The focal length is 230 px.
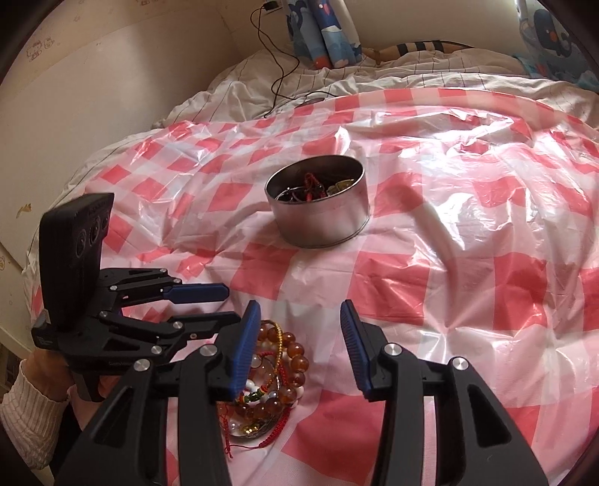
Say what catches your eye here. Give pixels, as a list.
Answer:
- wall (93, 93)
- black cable (282, 76)

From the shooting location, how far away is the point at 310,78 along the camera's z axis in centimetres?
60.2

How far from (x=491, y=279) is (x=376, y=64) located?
82.1cm

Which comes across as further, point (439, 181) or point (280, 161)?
point (280, 161)

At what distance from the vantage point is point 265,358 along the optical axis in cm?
15.4

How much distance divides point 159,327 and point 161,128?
0.697 m

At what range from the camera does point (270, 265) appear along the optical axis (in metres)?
0.202

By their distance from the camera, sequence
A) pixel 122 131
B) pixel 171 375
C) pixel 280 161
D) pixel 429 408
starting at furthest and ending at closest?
pixel 122 131, pixel 280 161, pixel 429 408, pixel 171 375

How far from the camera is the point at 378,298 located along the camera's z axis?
5.91 inches

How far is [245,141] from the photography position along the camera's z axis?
0.474 meters

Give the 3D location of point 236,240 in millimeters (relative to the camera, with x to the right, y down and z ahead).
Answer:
(-73, -12, 254)

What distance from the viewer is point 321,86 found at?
60.0 cm

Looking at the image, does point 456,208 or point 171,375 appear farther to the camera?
point 456,208

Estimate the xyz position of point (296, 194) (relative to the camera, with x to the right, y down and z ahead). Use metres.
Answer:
(-0.004, -0.062, 0.246)

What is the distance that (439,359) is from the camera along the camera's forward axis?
11.0cm

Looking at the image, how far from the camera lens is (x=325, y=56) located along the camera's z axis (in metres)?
0.588

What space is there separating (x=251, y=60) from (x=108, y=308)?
89.7 cm

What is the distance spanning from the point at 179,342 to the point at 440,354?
0.166m
